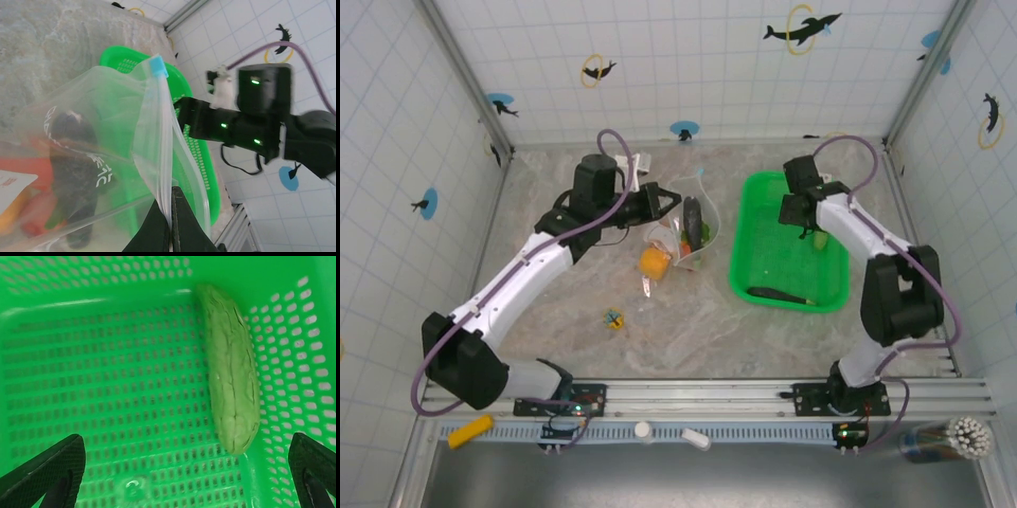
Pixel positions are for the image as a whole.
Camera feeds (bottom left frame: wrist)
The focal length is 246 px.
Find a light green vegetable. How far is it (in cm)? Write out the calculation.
Location: (232, 376)
Endpoints: (220, 290), (242, 453)
Span in the image = sqrt((242 - 220)^2 + (453 - 290)^2) = 164 px
True span: about 12.2 cm
Depth = focal length * true span / span in the image = 246 * 12.2 / 164 = 18.3 cm
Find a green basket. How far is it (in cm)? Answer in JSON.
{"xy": [72, 289], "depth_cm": 18.2}
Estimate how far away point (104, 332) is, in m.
0.20
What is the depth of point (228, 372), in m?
0.17
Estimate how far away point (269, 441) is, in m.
0.18
